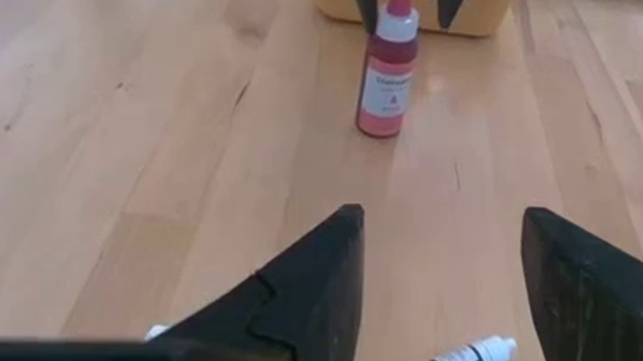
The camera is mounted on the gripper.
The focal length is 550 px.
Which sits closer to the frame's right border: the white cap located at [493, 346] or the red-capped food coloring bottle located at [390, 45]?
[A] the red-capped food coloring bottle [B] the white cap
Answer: B
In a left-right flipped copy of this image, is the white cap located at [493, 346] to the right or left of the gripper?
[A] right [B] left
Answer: B
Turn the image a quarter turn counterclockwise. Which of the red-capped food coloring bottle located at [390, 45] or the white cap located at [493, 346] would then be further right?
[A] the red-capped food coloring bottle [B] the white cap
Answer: B
